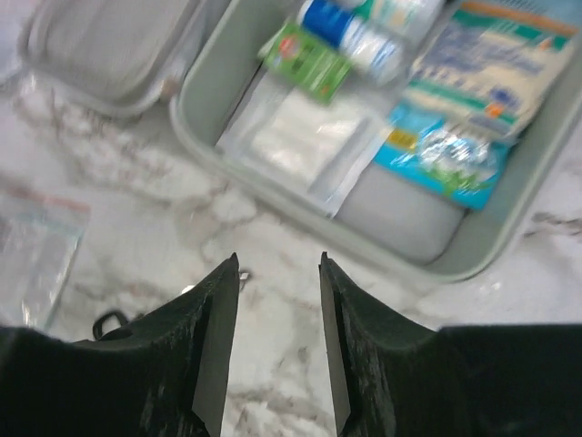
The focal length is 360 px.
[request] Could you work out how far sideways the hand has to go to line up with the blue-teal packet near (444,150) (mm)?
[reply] right by 116 mm
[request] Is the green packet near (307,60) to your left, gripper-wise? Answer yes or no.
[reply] no
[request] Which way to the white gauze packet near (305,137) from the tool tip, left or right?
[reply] right
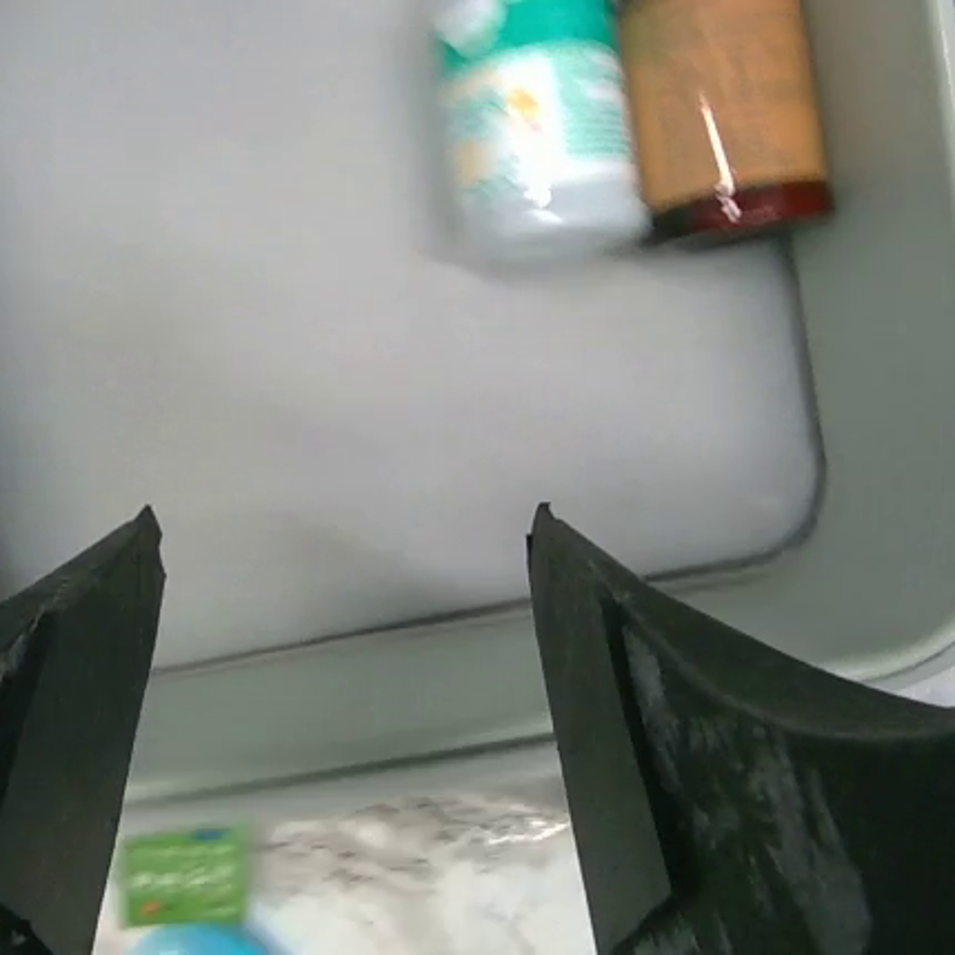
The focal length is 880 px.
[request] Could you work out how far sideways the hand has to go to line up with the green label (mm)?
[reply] right by 41 mm
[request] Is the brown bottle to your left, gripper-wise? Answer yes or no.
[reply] no
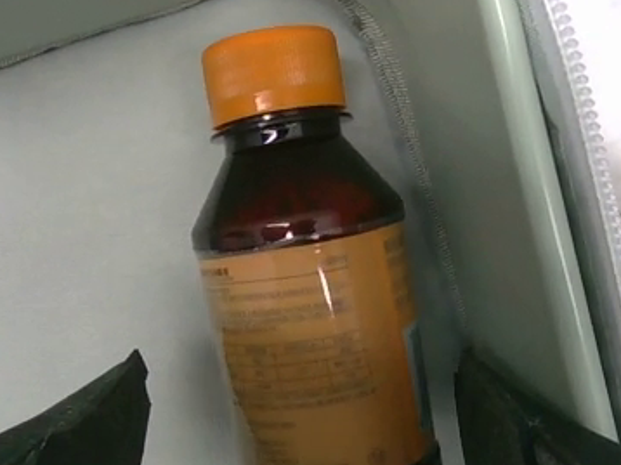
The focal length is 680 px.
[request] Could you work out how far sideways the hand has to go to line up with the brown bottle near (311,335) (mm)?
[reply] right by 3 mm
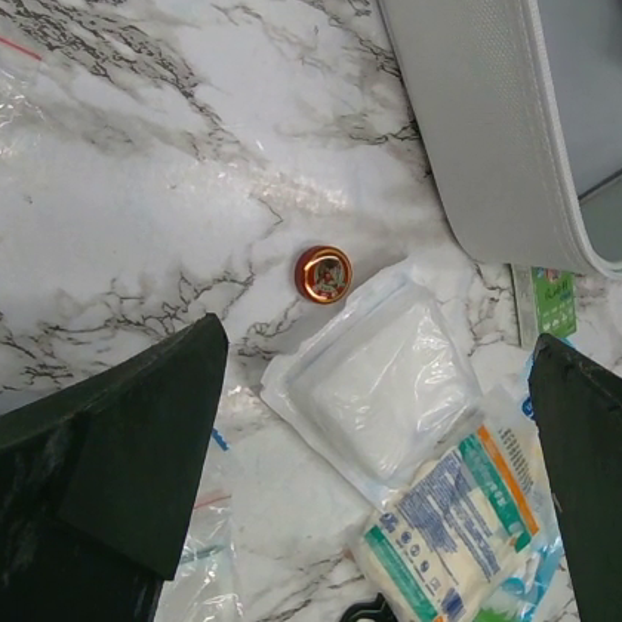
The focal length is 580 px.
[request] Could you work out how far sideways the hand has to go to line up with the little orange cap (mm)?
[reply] left by 24 mm
